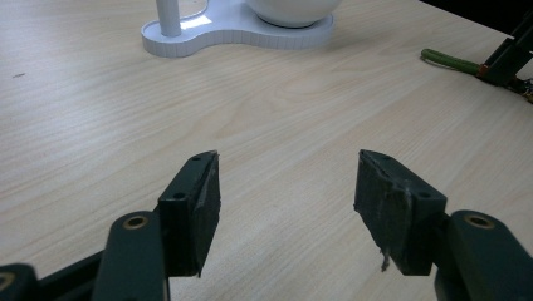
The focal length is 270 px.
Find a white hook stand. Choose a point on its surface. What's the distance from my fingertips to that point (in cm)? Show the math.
Where the fingertips would meet: pixel (289, 168), depth ≈ 11.4 cm
White hook stand: pixel (228, 24), depth ≈ 30.4 cm
Ahead = object depth - fingertip depth = 30.4 - 11.4 = 19.0 cm
Right of the fingertips ≈ -5.2 cm
Down from the fingertips ≈ -14.9 cm
Distance = √(ahead² + right² + down²) = √(19.0² + (-5.2)² + (-14.9)²) = 24.7 cm
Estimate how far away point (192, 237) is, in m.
0.069
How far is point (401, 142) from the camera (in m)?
0.225
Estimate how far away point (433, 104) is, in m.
0.271
